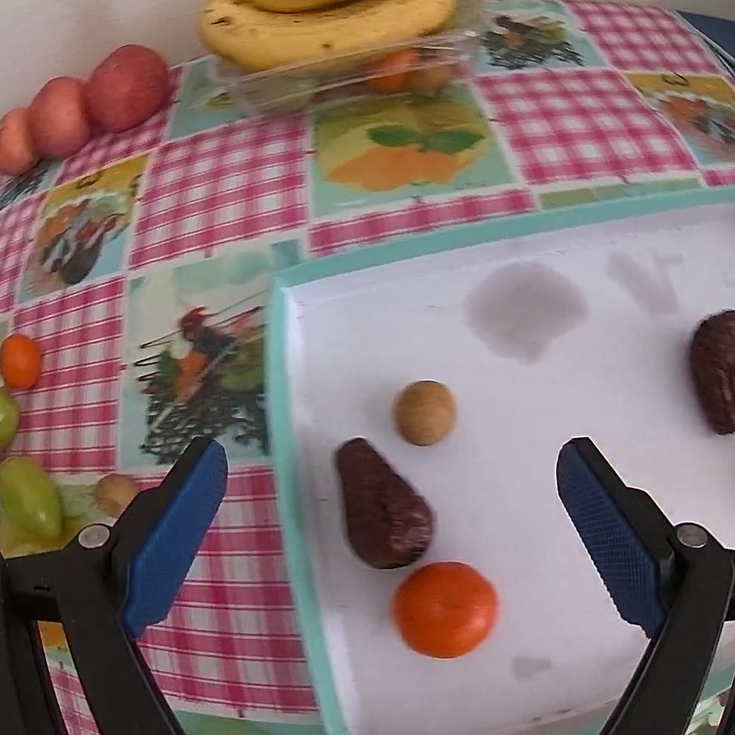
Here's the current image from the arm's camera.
<question>Taking depth into account, what's the distance between the checked tabletop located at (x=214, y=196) and the small brown fruit located at (x=425, y=411), in centimeters?</question>
<answer>18.9</answer>
<question>Can you estimate how wide the small brown fruit actually is, in centimeters?</question>
<answer>2.5</answer>
<question>Which of the small brown fruit and the checked tabletop is at the front, depth-wise?</question>
<answer>small brown fruit</answer>
